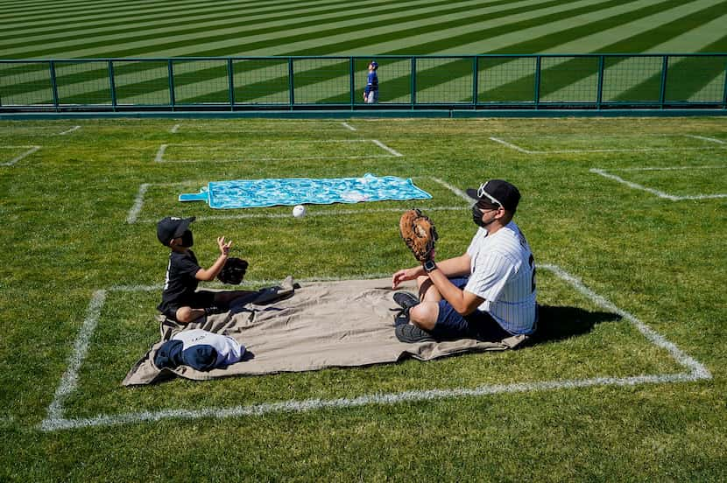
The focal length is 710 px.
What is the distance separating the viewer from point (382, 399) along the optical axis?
5.51 m

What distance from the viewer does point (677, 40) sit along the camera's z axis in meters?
39.7

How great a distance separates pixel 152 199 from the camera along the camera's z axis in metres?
12.3

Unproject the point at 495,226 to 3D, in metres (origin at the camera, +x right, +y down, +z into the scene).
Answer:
(1.12, -0.13, 6.05)

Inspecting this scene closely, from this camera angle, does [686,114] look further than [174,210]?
Yes

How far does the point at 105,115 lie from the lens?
25.0 metres

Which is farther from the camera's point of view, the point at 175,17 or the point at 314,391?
the point at 175,17

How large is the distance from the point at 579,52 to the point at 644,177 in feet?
85.2

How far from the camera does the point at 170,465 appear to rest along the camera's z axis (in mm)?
4695

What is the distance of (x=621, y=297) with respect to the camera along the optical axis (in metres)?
7.62

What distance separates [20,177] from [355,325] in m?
10.1

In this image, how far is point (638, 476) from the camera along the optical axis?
4.57m

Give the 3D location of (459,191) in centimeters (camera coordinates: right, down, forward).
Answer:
(172, -90, 1284)

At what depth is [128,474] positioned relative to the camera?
4598 mm

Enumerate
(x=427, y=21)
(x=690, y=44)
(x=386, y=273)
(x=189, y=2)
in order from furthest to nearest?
(x=189, y=2)
(x=427, y=21)
(x=690, y=44)
(x=386, y=273)

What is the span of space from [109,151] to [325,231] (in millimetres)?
9126

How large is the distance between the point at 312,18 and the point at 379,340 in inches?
1939

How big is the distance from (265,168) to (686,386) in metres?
10.9

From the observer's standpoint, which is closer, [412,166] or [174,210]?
[174,210]

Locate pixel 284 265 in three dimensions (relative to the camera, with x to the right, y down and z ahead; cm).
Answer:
(-97, 29, 875)

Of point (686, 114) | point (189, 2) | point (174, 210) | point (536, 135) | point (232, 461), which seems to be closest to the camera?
point (232, 461)

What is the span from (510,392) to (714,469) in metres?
1.53

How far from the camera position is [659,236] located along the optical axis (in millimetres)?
9914
